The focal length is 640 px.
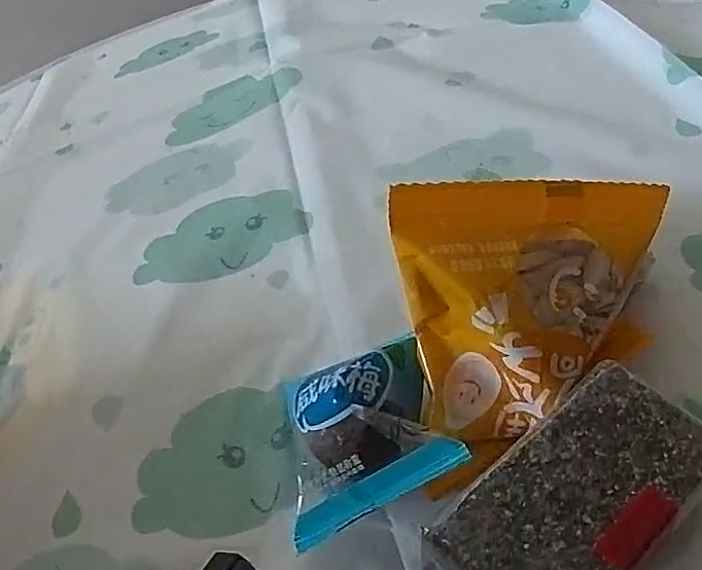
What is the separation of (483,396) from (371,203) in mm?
108

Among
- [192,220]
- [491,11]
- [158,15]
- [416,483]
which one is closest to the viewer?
[416,483]

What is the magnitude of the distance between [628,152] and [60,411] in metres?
0.223

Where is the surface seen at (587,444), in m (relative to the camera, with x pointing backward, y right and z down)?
(-0.118, 0.047, 0.032)

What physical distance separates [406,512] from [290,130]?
0.595 ft

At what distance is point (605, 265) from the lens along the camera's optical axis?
13.7 cm

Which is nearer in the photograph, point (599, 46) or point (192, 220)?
point (192, 220)

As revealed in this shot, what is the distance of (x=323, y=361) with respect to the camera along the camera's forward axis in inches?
7.17

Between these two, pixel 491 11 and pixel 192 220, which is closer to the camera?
pixel 192 220

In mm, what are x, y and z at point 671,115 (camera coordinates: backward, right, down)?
(-238, 131, -77)

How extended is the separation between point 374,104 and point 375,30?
3.37 inches

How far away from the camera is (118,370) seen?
0.198 metres

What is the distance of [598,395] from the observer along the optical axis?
12.6 centimetres

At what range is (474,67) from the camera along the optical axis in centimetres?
28.6

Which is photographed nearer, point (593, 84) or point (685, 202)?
point (685, 202)

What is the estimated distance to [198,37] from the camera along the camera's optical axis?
1.268ft

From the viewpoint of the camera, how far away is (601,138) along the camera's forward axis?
0.232m

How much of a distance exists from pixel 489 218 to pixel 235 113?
0.195m

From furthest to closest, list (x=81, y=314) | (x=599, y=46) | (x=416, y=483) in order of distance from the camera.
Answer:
(x=599, y=46) → (x=81, y=314) → (x=416, y=483)

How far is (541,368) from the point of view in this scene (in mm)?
131

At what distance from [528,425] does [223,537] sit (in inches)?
3.21

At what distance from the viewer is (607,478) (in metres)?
0.113

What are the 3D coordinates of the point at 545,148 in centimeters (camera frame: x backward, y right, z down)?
(-23.2, 7.2, -5.4)
